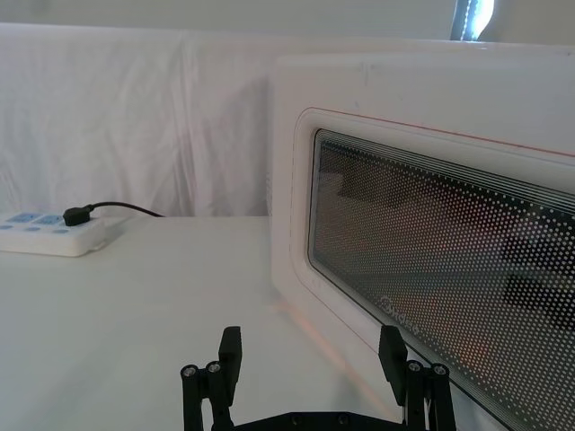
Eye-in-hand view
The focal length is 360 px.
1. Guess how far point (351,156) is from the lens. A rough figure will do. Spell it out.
Ten inches.
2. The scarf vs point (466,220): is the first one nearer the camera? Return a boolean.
Not in this picture.
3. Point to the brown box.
Not in the image.
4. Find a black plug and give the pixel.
(77,216)
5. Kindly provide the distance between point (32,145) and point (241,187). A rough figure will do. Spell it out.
Fourteen inches.
